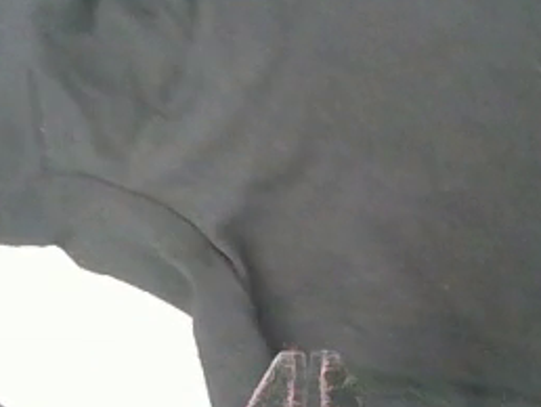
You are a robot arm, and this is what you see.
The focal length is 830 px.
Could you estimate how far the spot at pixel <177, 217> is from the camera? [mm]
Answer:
It's roughly 227 mm from the lens.
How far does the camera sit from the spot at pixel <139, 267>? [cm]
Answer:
Roughly 23.8 cm from the viewpoint.
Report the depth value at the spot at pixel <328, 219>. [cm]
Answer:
Depth: 20.8 cm.
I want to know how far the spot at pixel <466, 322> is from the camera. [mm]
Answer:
195 mm, roughly.
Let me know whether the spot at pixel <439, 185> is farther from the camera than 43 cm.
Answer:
Nope.
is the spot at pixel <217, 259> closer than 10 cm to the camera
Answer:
Nope.
